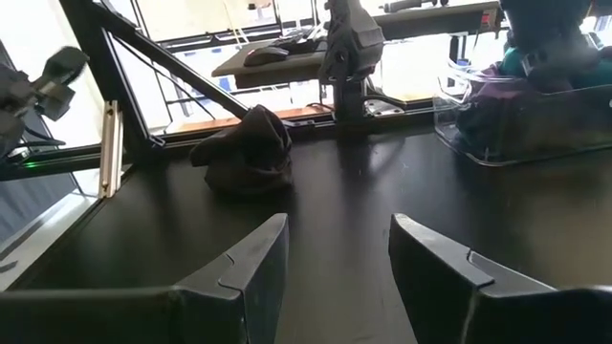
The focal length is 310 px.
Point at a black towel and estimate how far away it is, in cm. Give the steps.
Position in the image: (243, 153)
Opposite edges: (209, 187), (288, 135)
Apparent size = √((288 − 209)² + (187 − 135)²) = 95 px
Real size ≈ 11.8 cm
Distance from the camera = focal length × real size / apparent size = 310 × 11.8 / 95 = 38.5 cm
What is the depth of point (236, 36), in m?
2.889
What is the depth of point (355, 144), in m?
0.475
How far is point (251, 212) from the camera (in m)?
0.352
